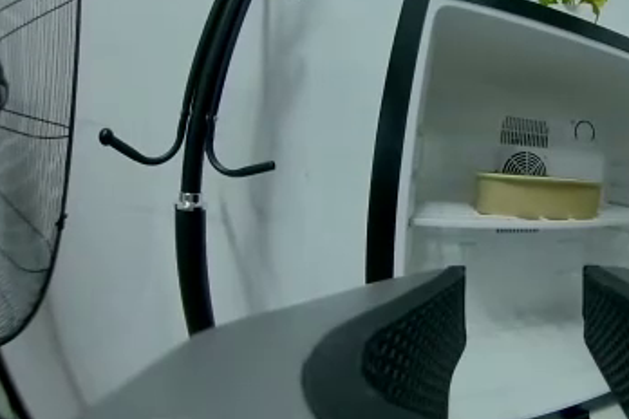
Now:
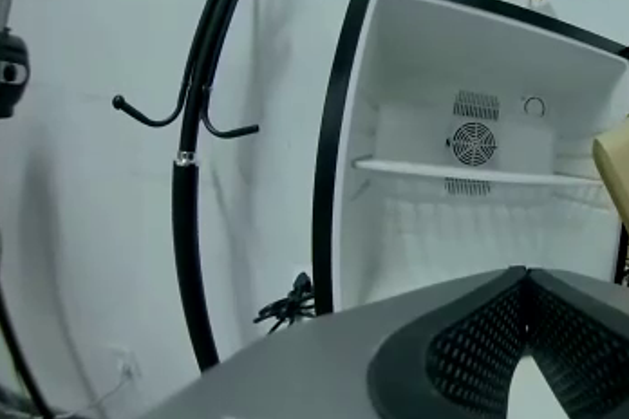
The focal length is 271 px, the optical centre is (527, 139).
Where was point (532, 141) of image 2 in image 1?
[583, 170]
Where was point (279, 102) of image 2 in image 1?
[294, 129]
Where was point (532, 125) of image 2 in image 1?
[582, 151]
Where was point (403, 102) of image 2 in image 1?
[446, 131]
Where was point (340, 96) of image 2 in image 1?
[396, 141]
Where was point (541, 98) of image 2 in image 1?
[590, 121]
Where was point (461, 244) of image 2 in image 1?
[513, 286]
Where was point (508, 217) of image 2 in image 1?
[562, 252]
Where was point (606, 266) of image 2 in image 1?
out of view
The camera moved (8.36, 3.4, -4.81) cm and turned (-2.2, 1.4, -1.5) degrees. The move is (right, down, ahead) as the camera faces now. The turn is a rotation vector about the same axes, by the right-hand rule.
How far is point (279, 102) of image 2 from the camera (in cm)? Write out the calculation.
Match in image 1: (294, 129)
Lens distortion: too large to triangulate
Depth ≈ 51.2 cm
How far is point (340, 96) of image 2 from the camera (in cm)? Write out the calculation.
Match in image 1: (396, 141)
Lens distortion: too large to triangulate
Depth ≈ 24.0 cm
